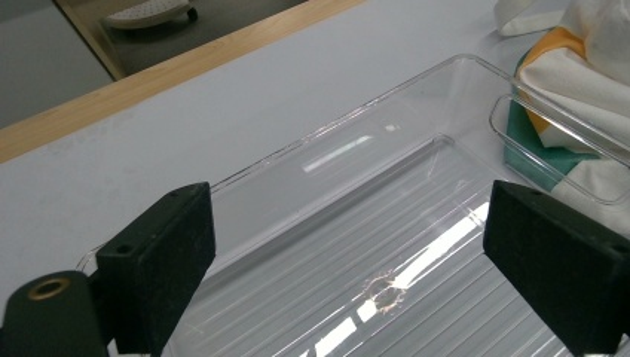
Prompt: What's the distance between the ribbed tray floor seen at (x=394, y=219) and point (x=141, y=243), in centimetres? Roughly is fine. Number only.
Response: 19

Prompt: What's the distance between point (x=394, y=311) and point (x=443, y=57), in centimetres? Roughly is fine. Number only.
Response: 26

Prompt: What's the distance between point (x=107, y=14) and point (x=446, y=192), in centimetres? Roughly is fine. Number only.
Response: 140

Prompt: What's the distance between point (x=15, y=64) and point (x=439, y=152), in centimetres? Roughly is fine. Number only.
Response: 142

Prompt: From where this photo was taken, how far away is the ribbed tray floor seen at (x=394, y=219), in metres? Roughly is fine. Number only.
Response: 0.23

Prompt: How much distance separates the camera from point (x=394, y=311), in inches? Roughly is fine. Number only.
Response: 8

